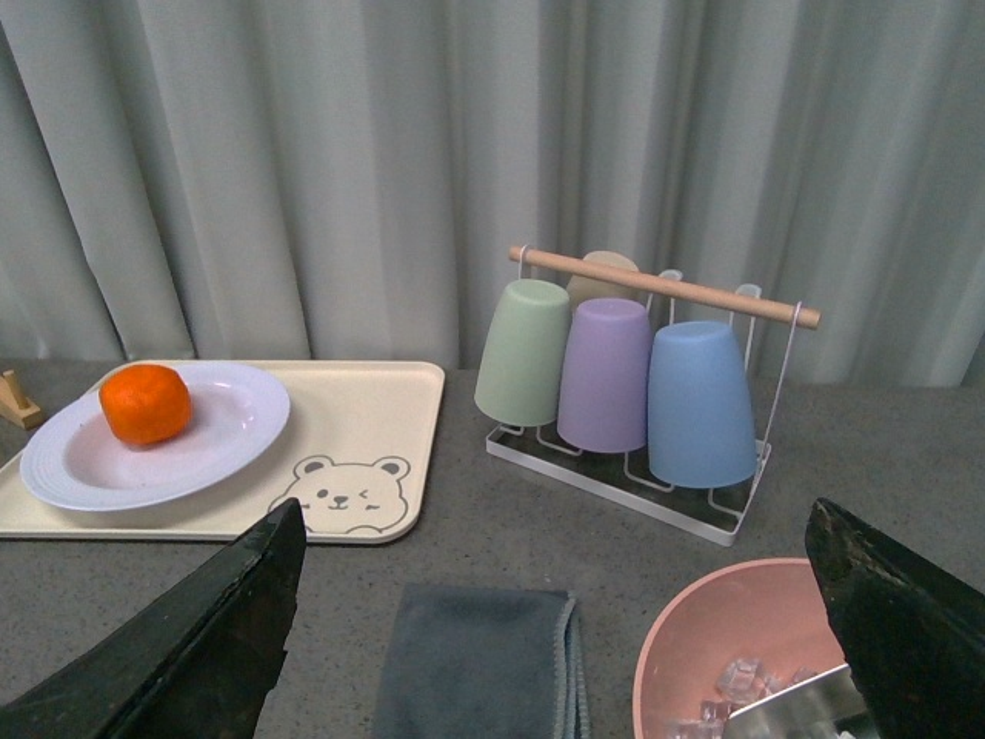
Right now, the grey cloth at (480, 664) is 31.6 cm from the gripper tips.
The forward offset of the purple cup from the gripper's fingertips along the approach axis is 32.2 cm.
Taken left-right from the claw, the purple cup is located 7.4 cm right.
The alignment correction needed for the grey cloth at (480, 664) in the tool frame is 1.6 cm left and 27.2 cm down.
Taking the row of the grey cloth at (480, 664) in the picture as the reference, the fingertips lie above it.
